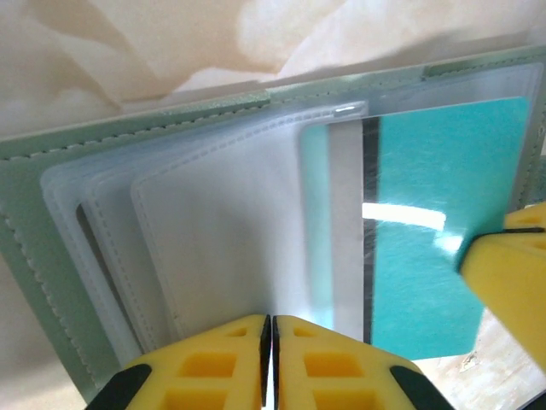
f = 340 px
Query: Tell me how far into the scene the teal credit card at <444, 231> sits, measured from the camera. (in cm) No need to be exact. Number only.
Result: 9
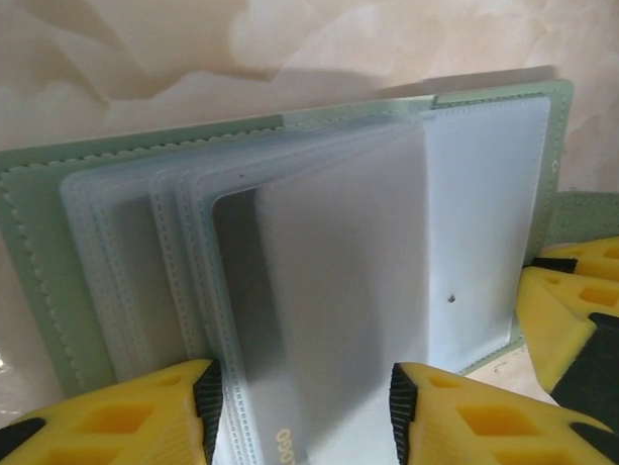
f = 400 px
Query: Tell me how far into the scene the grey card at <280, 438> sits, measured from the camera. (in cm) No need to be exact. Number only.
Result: 11
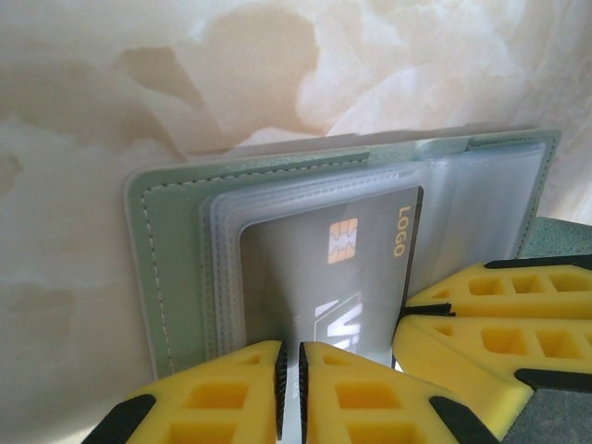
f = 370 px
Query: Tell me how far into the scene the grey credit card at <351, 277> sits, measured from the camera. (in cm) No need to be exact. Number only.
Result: 10
